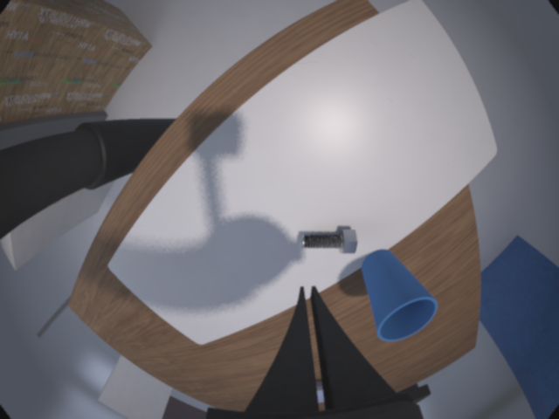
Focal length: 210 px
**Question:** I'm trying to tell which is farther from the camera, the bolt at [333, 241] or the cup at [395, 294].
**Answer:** Comparing how far the bolt at [333, 241] and the cup at [395, 294] are from the camera, the farther is the bolt.

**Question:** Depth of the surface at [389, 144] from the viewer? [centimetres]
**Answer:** The camera is separated from the surface at [389, 144] by 18.9 cm.

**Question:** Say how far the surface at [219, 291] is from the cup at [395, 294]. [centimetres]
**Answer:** A straight line from the surface at [219, 291] to the cup at [395, 294] would be 21.9 cm long.

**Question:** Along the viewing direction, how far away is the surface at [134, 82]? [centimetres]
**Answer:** The surface at [134, 82] appears at a camera distance of 82.1 cm.

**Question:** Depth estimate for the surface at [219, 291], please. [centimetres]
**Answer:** The depth of the surface at [219, 291] is 26.9 cm.

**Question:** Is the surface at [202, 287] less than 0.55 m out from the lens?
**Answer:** Yes.

